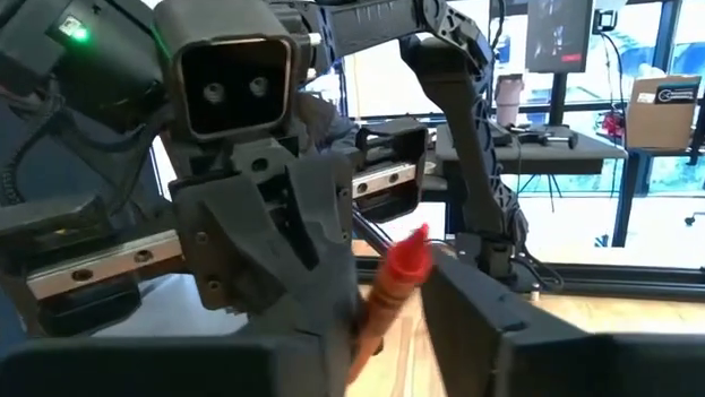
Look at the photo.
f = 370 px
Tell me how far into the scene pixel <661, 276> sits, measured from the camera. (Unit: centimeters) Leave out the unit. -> 57.5
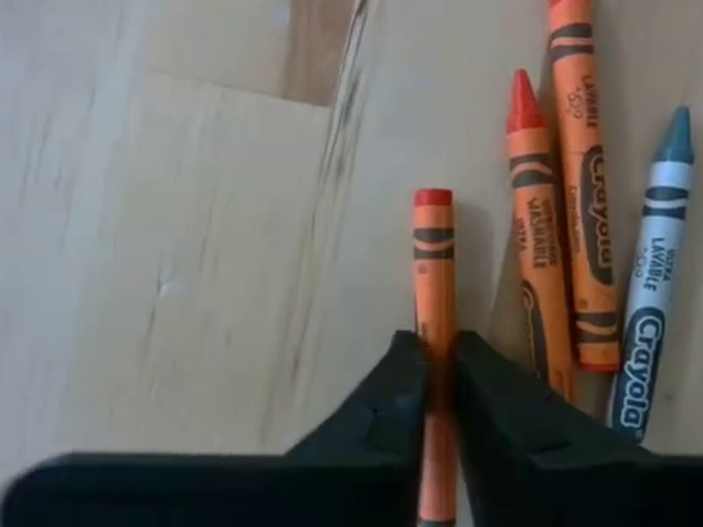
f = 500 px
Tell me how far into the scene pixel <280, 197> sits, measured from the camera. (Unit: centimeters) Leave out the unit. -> 10.5
